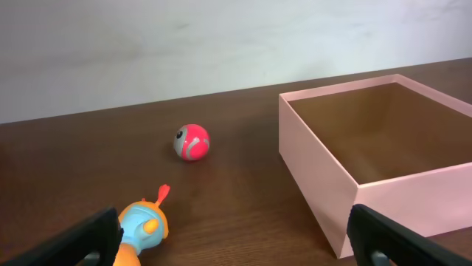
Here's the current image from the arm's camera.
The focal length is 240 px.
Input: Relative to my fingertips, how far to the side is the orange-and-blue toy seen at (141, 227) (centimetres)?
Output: left by 9.8 centimeters
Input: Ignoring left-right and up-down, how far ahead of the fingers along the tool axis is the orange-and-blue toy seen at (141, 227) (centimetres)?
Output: 10.7 centimeters
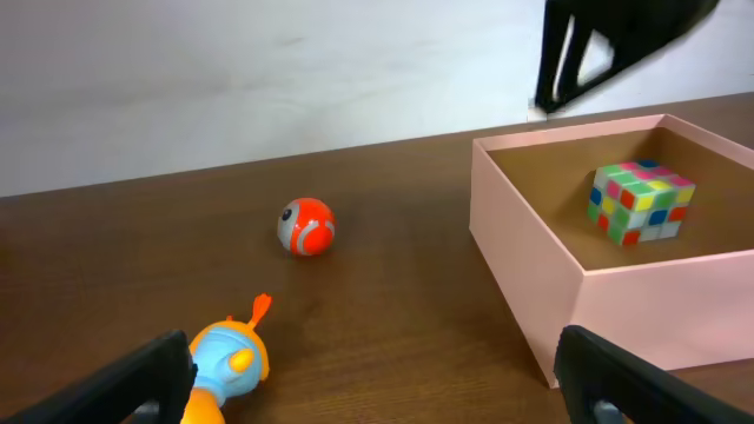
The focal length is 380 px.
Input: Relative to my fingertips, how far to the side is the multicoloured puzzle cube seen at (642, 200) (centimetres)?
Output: right by 23.0 centimeters
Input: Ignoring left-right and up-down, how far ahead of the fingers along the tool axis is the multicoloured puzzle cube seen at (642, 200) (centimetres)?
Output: 23.2 centimeters
